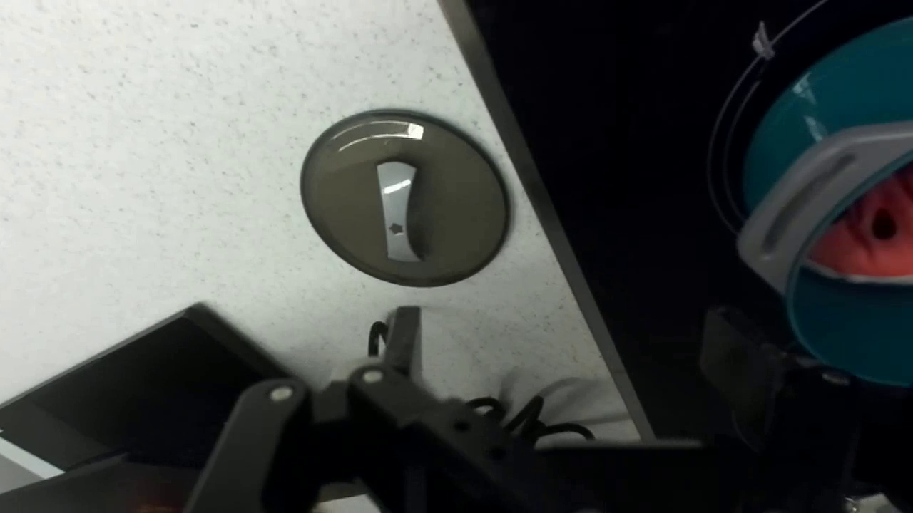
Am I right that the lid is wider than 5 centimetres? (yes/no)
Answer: Yes.
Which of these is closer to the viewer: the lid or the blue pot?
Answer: The blue pot.
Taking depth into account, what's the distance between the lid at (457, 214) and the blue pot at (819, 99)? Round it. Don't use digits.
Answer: Sixteen centimetres.
